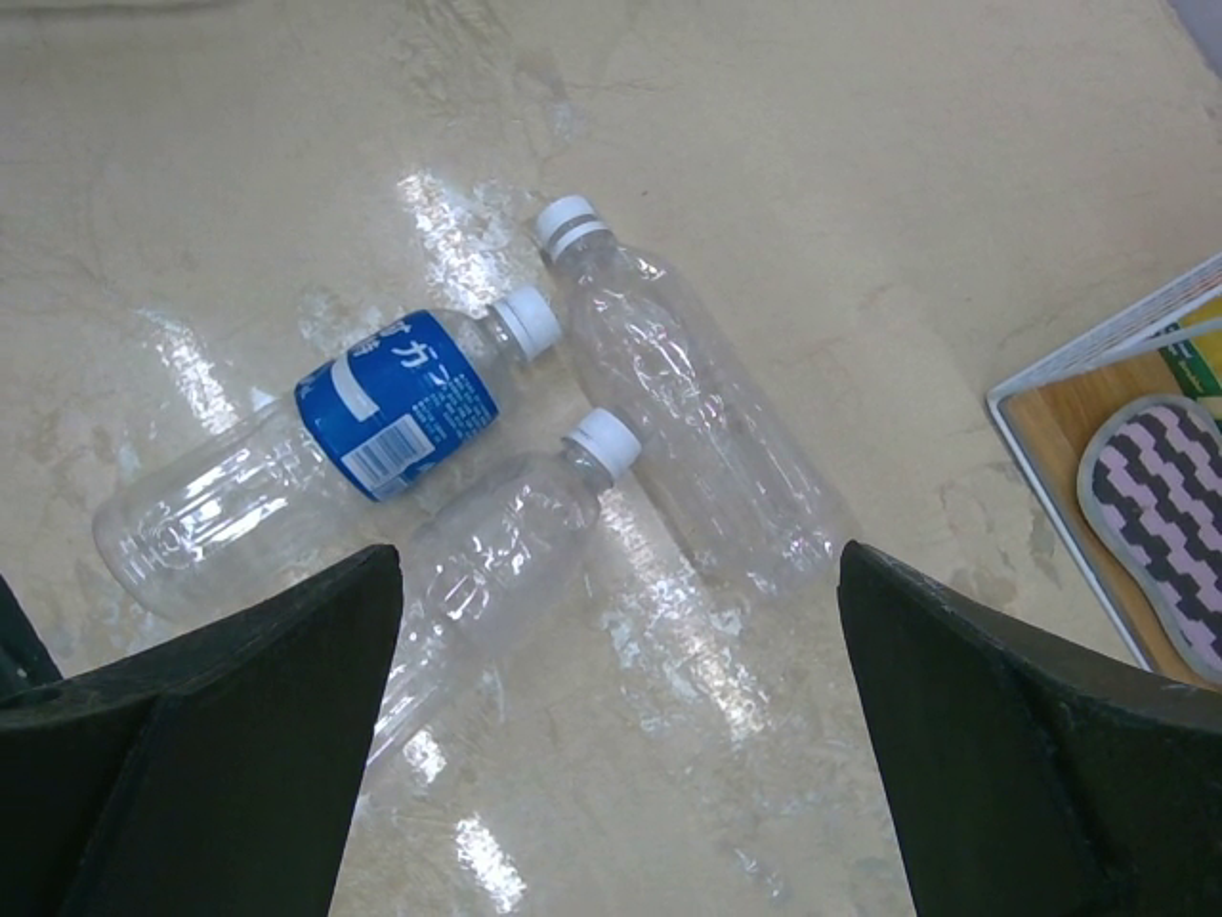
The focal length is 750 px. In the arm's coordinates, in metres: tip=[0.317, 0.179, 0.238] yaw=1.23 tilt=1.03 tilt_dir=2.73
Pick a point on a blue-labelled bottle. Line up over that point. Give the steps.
Blue-labelled bottle: pixel (392, 411)
Spot straight below the gripper: (571, 571)
Offset right in the picture ≈ -0.076 m
Offset up in the picture ≈ 0.065 m
Picture right, in the arm's axes = (cos(yaw), sin(yaw)) = (cos(1.23), sin(1.23)) = (0.334, 0.942)
Picture up, in the arm's axes = (-sin(yaw), cos(yaw)) = (-0.942, 0.334)
Move = offset right × picture right + offset up × picture up = -0.076 × (0.334, 0.942) + 0.065 × (-0.942, 0.334) = (-0.087, -0.050) m
New position = tip + move = (0.317, 0.179) + (-0.087, -0.050) = (0.230, 0.129) m
Distance to move = √((-0.087)² + (-0.050)²) = 0.100 m
Lined up before moving (within 0.02 m)? 0.100 ≥ 0.02, so no
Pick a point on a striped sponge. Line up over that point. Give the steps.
Striped sponge: pixel (1156, 509)
Spot straight below the gripper: (571, 571)
Offset right in the picture ≈ 0.292 m
Offset up in the picture ≈ 0.032 m
Picture right, in the arm's axes = (cos(yaw), sin(yaw)) = (cos(1.23), sin(1.23)) = (0.334, 0.942)
Picture up, in the arm's axes = (-sin(yaw), cos(yaw)) = (-0.942, 0.334)
Move = offset right × picture right + offset up × picture up = 0.292 × (0.334, 0.942) + 0.032 × (-0.942, 0.334) = (0.067, 0.286) m
New position = tip + move = (0.317, 0.179) + (0.067, 0.286) = (0.384, 0.465) m
Distance to move = √(0.067² + 0.286²) = 0.294 m
Lined up before moving (within 0.02 m)? 0.294 ≥ 0.02, so no
